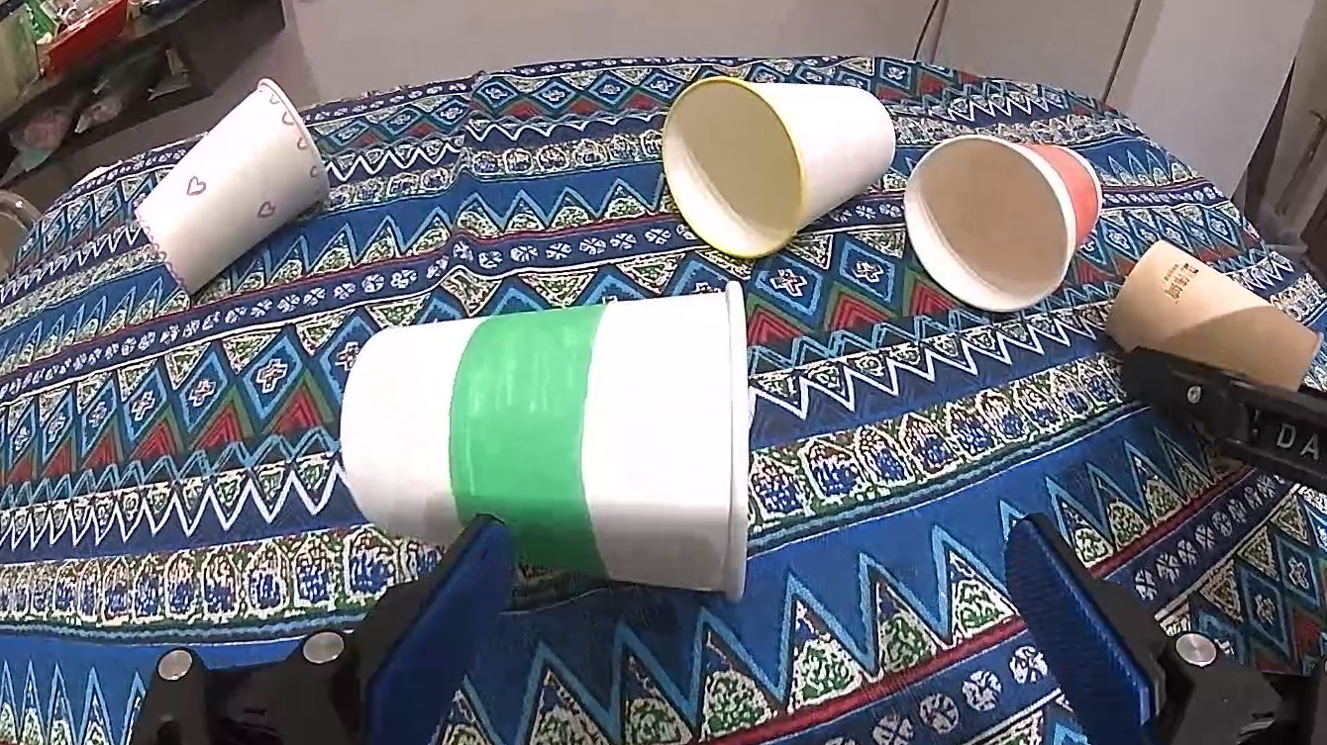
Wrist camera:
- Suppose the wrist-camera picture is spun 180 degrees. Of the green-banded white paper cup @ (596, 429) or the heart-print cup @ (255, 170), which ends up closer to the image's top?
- the green-banded white paper cup
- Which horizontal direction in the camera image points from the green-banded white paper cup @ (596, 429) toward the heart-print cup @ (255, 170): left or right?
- left
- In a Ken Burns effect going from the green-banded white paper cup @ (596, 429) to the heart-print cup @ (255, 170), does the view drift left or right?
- left
